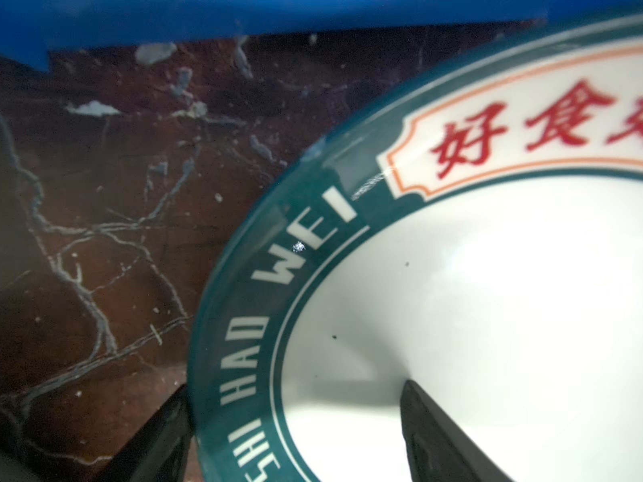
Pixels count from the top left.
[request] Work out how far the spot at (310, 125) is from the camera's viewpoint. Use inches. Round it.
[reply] 4 in
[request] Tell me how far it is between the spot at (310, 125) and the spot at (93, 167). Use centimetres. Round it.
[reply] 8 cm
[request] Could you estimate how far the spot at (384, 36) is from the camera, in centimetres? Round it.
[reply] 9 cm
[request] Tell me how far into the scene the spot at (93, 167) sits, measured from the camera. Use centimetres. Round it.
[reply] 9 cm
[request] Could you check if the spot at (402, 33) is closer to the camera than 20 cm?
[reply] Yes
